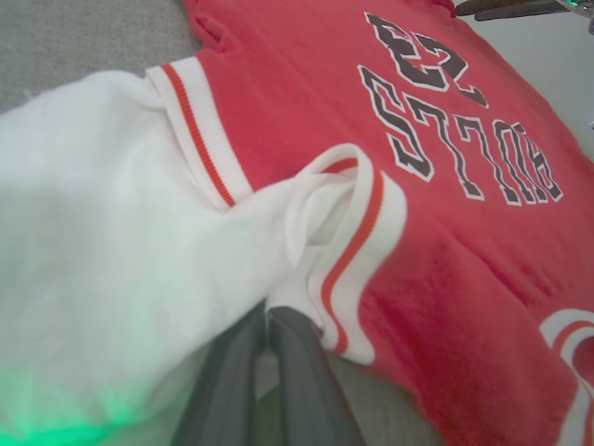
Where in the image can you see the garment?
[307, 111]

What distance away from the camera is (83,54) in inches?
3.84

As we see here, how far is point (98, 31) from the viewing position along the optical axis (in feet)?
0.34

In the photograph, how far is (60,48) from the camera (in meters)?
0.10

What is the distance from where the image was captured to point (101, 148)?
0.273 feet

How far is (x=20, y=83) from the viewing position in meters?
0.09
